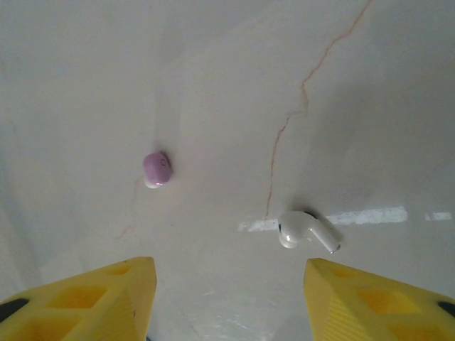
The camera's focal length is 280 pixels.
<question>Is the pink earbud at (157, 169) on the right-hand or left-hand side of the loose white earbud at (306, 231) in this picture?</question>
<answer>left</answer>
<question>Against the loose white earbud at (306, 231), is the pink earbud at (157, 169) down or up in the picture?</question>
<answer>up</answer>
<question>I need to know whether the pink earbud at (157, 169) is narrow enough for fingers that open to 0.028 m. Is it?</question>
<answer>yes</answer>
